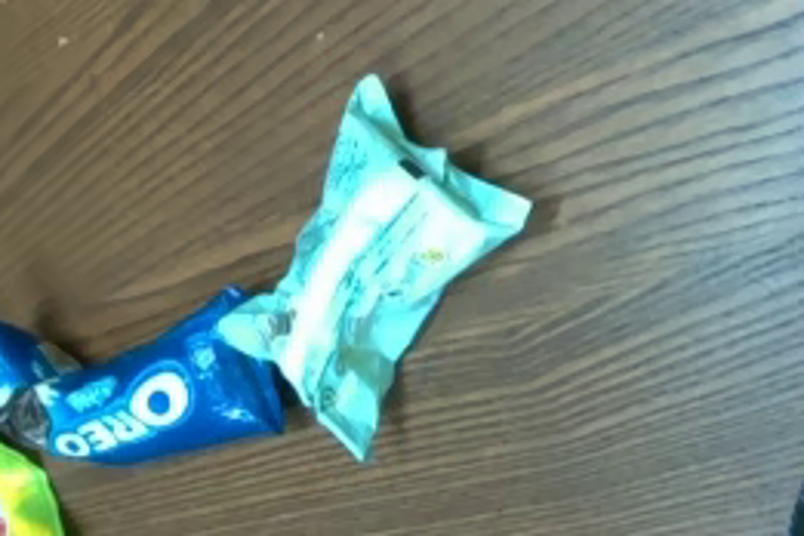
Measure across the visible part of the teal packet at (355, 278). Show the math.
Physical span ≈ 9.9 cm
Opposite edges: (289, 377), (442, 152)
Span in pixels = √((442 - 289)² + (377 - 152)²) = 272 px
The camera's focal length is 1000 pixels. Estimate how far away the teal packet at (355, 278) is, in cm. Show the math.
Depth = focal length × physical span / span in pixels = 1000 × 9.9 / 272 = 36.4 cm
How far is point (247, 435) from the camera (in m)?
0.413
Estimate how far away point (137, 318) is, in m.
0.468
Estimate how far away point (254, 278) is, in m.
0.425
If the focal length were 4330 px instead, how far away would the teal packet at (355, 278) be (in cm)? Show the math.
Depth = focal length × physical span / span in pixels = 4330 × 9.9 / 272 = 157.6 cm
